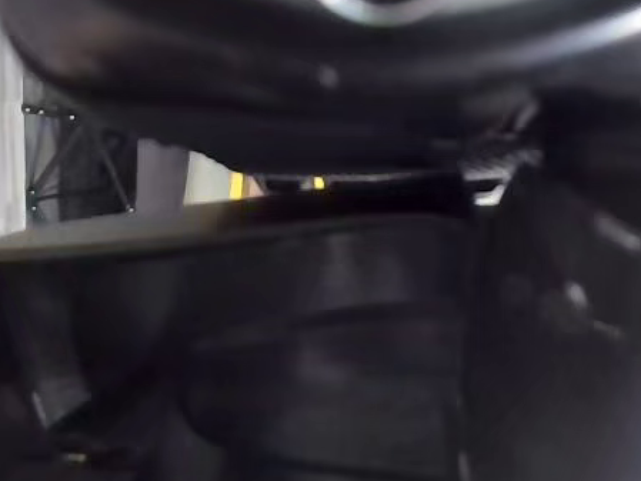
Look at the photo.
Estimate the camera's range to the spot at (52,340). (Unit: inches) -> roughly 6.6 inches
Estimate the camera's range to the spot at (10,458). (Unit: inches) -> roughly 6.8 inches
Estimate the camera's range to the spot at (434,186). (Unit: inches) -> roughly 4.0 inches
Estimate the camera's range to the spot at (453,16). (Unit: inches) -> roughly 1.5 inches
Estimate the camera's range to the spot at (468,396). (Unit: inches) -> roughly 2.5 inches
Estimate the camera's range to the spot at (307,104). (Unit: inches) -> roughly 1.9 inches
